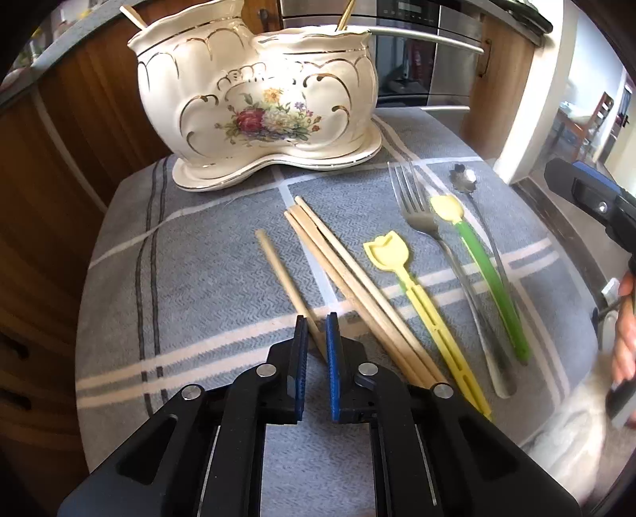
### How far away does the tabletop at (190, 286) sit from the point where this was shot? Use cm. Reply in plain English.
I'd estimate 14.7 centimeters.

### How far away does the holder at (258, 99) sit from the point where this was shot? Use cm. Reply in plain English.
I'd estimate 12.6 centimeters.

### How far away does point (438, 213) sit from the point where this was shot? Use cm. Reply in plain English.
I'd estimate 16.8 centimeters.

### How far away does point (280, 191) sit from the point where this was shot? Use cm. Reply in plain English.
I'd estimate 18.8 centimeters.

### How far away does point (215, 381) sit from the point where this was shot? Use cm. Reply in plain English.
I'd estimate 11.4 centimeters.

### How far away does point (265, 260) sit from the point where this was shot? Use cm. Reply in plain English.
I'd estimate 15.4 centimeters.

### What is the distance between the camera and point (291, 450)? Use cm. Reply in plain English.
Roughly 9.4 centimeters from the viewpoint.

